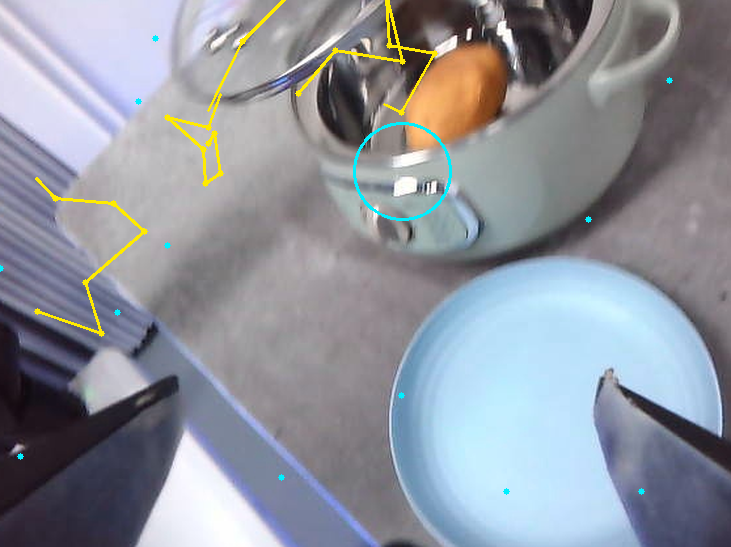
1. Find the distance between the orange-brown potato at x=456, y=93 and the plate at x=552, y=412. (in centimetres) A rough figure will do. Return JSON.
{"estimate_cm": 23}
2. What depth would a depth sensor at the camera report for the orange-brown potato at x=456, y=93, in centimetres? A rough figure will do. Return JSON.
{"estimate_cm": 41}
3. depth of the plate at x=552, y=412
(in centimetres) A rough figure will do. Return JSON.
{"estimate_cm": 37}
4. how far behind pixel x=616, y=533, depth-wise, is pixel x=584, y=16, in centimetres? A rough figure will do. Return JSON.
{"estimate_cm": 8}
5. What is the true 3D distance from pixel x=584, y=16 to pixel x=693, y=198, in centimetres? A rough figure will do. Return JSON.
{"estimate_cm": 15}
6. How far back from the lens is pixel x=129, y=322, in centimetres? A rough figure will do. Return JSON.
{"estimate_cm": 168}
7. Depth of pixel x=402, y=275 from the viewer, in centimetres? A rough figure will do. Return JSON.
{"estimate_cm": 49}
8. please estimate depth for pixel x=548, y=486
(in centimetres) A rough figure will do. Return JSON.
{"estimate_cm": 35}
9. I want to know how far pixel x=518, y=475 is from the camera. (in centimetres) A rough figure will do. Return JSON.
{"estimate_cm": 36}
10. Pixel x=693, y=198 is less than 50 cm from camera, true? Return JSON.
{"estimate": true}
